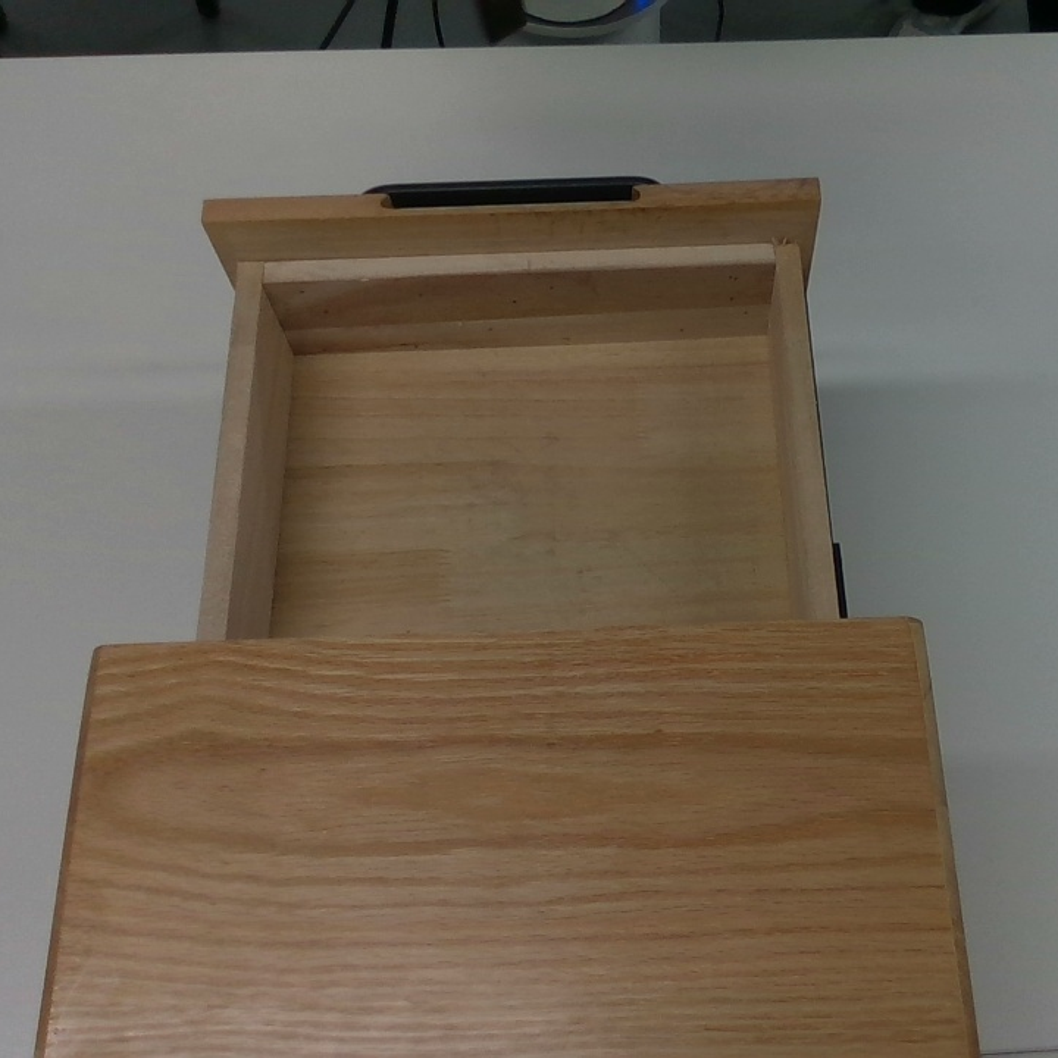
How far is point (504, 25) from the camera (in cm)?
57.9
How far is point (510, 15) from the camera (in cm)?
58.1
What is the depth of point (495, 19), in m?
0.580
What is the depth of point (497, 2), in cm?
56.9
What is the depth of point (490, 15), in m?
0.579
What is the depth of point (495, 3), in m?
0.570
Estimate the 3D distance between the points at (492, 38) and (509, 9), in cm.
1.8
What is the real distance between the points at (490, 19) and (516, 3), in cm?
1.4
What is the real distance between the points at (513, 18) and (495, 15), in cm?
0.8
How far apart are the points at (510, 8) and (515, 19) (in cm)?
0.7
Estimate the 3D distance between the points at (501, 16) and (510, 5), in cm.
0.6
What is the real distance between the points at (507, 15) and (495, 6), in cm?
0.7
